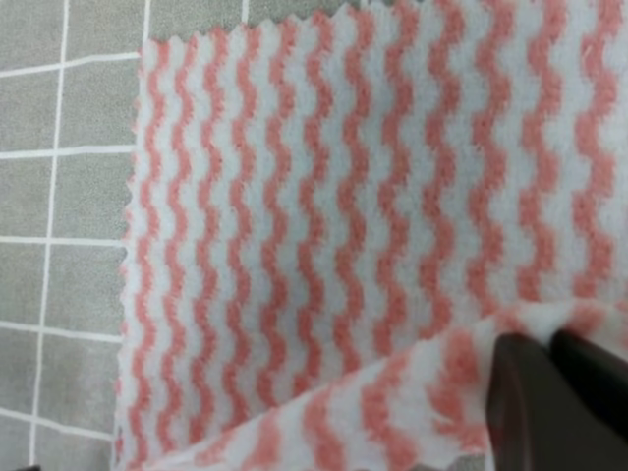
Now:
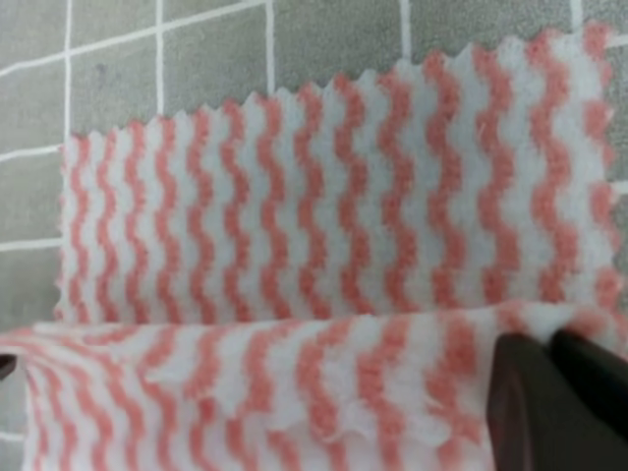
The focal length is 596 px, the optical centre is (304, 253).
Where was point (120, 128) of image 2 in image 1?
[202, 34]
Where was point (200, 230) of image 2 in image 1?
[279, 142]
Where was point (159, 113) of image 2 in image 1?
[243, 22]
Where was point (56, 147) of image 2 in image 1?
[134, 54]
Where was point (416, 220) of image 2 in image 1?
[508, 142]
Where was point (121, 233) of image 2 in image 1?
[196, 141]
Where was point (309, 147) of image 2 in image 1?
[400, 63]
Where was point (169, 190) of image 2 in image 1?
[249, 100]
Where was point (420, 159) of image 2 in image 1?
[518, 80]
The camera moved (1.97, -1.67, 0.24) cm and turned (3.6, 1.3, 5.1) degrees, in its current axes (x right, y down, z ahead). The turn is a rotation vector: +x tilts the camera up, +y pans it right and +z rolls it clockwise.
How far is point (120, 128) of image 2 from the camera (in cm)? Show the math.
Match in image 1: (202, 34)
Lens distortion: small
With the camera's turn undone = (202, 34) rotated by (-3.6, -1.3, -5.1) degrees = (173, 85)
Parallax in x = 173 - 120 = 53 px
Pixels from centre = 173 - 304 = -131 px
Depth = (focal length * move right - pixels from centre * move ahead) / parallax = (596 * 1.97 - (-131) * 0.24) / 53 = (1174.12 - (-31.44)) / 53 = 1205.56 / 53 = 22.7 cm
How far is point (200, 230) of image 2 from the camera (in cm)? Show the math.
Match in image 1: (279, 142)
Lens distortion: small
With the camera's turn undone = (279, 142) rotated by (-3.6, -1.3, -5.1) degrees = (258, 183)
Parallax in x = 258 - 200 = 58 px
Pixels from centre = 258 - 304 = -46 px
Depth = (focal length * move right - pixels from centre * move ahead) / parallax = (596 * 1.97 - (-46) * 0.24) / 58 = (1174.12 - (-11.04)) / 58 = 1185.16 / 58 = 20.4 cm
